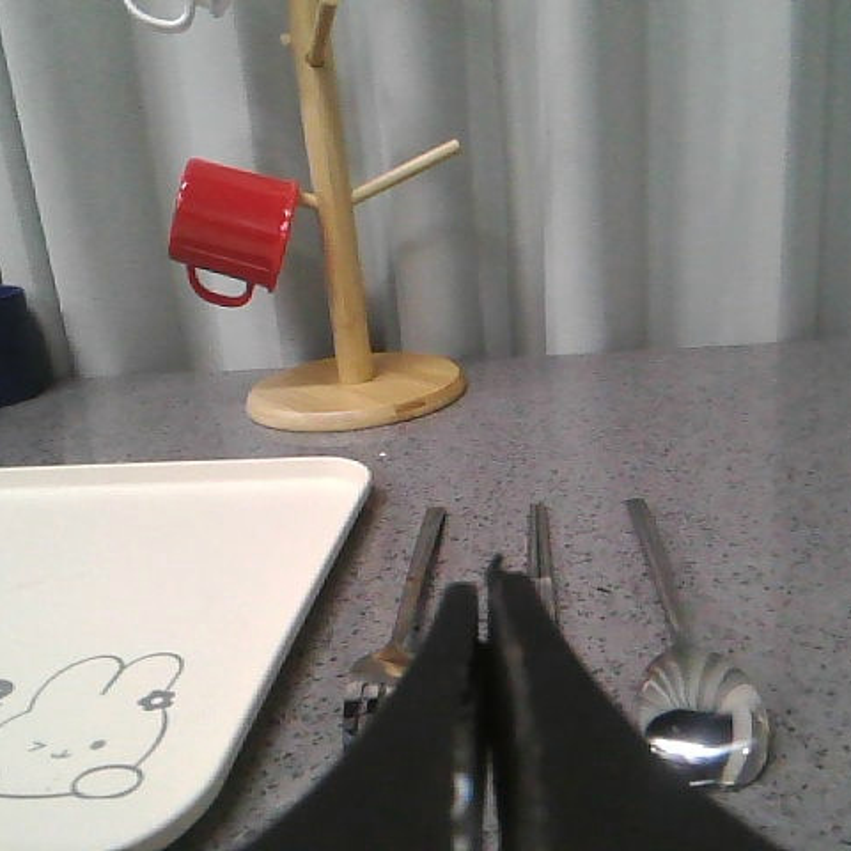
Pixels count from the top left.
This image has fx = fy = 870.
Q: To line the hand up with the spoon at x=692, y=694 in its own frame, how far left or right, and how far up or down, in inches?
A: 2.4 in to the right / 3.9 in down.
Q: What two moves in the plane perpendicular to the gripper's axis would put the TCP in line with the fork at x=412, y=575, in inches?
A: 1.2 in to the left / 4.7 in down.
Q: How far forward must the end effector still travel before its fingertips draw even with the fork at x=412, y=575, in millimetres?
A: About 213 mm.
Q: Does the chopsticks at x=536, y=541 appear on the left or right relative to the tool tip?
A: Right.
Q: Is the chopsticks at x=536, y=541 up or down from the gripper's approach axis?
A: Down.
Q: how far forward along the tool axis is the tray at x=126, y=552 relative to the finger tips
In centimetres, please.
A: About 25.1 cm.
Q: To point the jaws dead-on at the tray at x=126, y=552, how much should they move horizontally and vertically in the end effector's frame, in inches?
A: 6.4 in to the left / 5.2 in down.
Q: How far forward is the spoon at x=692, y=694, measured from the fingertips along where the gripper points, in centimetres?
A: About 11.6 cm.
